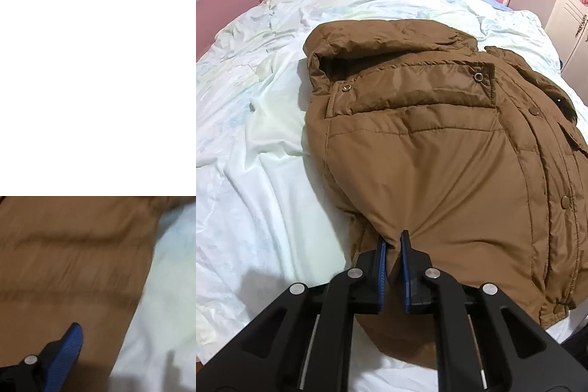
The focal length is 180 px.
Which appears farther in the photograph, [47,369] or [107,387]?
[107,387]

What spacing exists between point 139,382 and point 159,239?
0.195 m

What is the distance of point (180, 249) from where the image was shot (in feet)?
0.762

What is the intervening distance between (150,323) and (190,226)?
0.575 feet

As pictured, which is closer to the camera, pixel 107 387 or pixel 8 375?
pixel 8 375

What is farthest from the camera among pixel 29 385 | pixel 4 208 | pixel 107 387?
pixel 4 208

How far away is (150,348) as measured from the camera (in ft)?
0.589

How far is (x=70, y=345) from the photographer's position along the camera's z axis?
9.8 cm

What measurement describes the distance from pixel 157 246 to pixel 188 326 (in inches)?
4.85

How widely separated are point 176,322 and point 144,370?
0.211 feet

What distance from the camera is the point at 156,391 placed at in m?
0.155

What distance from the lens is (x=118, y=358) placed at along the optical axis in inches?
7.22

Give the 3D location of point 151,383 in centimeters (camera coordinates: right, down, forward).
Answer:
(4.8, 9.1, 16.0)

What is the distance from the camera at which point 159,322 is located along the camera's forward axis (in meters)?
0.191

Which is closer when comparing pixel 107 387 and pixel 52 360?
pixel 52 360

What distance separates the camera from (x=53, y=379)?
0.255 feet

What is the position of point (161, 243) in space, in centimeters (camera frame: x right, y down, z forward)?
(9.0, -7.2, 24.3)

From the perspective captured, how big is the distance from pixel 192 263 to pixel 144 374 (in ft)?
0.514

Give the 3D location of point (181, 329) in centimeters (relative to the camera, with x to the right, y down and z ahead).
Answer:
(8.9, 4.0, 18.1)

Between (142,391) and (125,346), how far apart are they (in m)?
0.053

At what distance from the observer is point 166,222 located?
25.9 centimetres

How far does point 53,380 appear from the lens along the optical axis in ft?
0.253

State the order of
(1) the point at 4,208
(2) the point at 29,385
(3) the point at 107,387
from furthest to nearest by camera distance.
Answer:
1. (1) the point at 4,208
2. (3) the point at 107,387
3. (2) the point at 29,385
